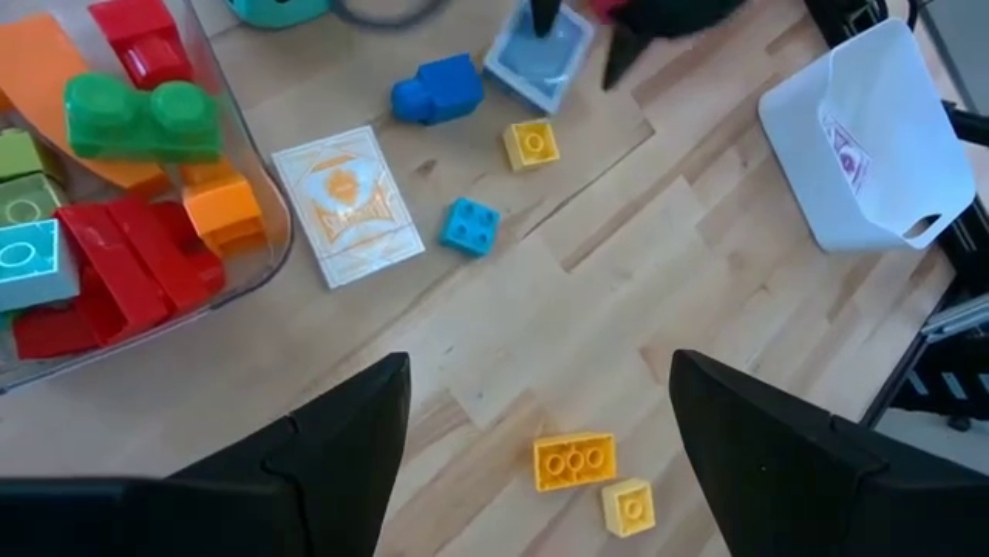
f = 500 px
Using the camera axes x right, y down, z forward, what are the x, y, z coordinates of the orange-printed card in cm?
(-9.1, -4.2, 31.9)
